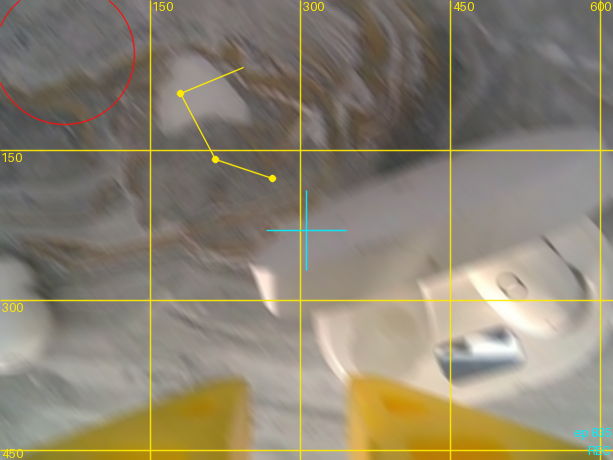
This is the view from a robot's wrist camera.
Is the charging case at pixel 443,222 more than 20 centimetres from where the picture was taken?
no
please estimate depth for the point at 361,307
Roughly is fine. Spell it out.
twelve centimetres
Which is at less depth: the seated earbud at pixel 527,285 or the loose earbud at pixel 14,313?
the seated earbud
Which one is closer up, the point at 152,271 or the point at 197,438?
the point at 197,438
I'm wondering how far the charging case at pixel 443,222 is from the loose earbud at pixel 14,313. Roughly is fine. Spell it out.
twelve centimetres
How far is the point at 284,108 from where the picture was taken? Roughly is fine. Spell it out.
thirteen centimetres
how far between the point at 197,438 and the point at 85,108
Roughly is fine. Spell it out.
nine centimetres
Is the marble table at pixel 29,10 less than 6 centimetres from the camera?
no
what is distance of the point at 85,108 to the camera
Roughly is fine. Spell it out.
fourteen centimetres
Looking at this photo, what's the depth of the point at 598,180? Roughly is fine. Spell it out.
eight centimetres
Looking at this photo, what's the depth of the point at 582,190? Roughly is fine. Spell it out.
eight centimetres
